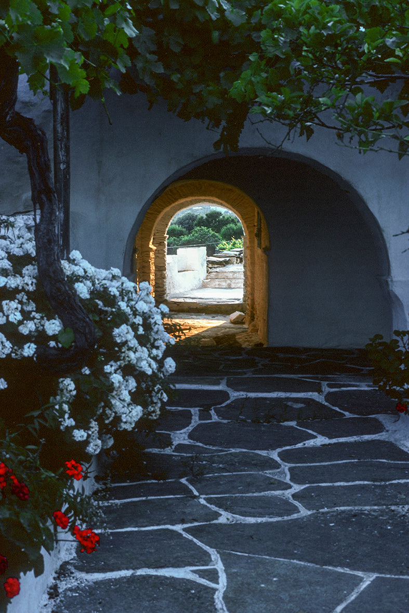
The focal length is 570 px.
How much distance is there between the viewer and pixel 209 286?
2722 cm

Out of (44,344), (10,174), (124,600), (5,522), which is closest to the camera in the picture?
(5,522)

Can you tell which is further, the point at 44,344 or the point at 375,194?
the point at 375,194

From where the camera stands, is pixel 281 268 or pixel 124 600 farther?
pixel 281 268

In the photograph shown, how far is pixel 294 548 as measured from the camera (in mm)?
2822

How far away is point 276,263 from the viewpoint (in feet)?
28.2

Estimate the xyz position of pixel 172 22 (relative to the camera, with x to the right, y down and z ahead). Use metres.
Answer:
(-0.24, -2.12, 4.28)

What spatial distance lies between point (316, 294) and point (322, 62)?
543cm

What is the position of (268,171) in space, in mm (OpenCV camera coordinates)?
(967, -2027, 8617)

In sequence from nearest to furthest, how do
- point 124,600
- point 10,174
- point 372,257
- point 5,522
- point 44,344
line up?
point 5,522 < point 124,600 < point 44,344 < point 10,174 < point 372,257

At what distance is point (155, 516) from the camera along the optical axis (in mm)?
3172

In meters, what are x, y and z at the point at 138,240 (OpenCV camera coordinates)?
(-1.63, -1.64, 14.16)

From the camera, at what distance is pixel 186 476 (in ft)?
12.4

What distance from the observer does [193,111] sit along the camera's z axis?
14.8 ft

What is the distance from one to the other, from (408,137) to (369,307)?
20.2 ft

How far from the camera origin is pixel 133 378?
342 cm

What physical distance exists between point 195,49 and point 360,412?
343cm

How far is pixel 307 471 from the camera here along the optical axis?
3.88m

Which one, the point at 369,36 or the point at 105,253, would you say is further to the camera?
the point at 105,253

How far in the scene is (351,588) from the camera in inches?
96.8

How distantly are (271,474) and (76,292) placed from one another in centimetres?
178

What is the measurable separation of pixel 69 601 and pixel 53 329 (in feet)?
4.19

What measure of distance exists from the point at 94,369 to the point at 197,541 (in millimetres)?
1072
